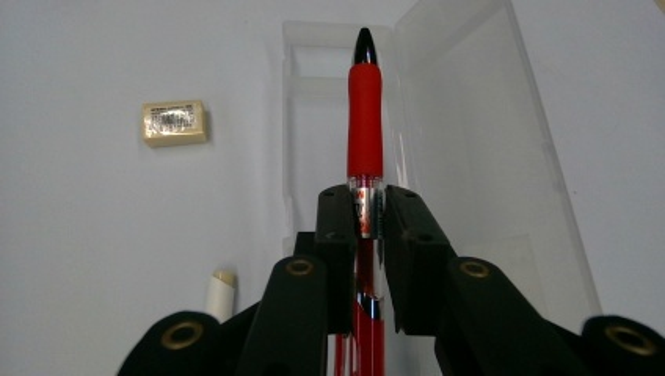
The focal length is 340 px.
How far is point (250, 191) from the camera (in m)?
0.195
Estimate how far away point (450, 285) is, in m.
0.065
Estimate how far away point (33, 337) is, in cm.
16.0
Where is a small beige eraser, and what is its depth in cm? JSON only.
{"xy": [174, 119], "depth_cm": 19.0}
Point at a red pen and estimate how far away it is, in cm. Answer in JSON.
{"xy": [361, 347], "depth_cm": 8.3}
